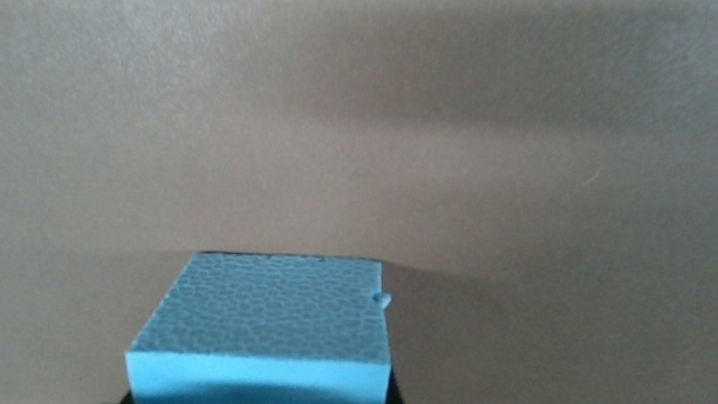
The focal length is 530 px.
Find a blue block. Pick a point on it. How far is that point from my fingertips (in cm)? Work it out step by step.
Where the fingertips would meet: pixel (271, 401), depth ~ 16.4 cm
Blue block: pixel (260, 359), depth ~ 11.5 cm
Forward = object depth - fingertip depth = 11.5 - 16.4 = -4.9 cm
Right of the fingertips ~ 0.1 cm
Down from the fingertips ~ -2.8 cm
Straight-line distance = sqrt(forward**2 + right**2 + down**2) = sqrt((-4.9)**2 + 0.1**2 + (-2.8)**2) = 5.6 cm
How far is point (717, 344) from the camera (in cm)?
15.5
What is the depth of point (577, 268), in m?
0.154
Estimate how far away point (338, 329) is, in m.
0.126
